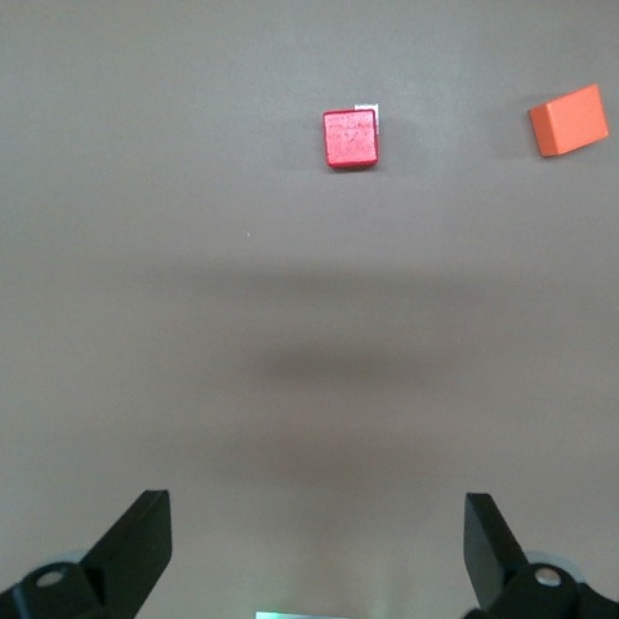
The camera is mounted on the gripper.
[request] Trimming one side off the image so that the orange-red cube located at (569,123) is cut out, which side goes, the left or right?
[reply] Right.
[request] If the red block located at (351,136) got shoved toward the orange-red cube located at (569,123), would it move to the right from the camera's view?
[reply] Yes.
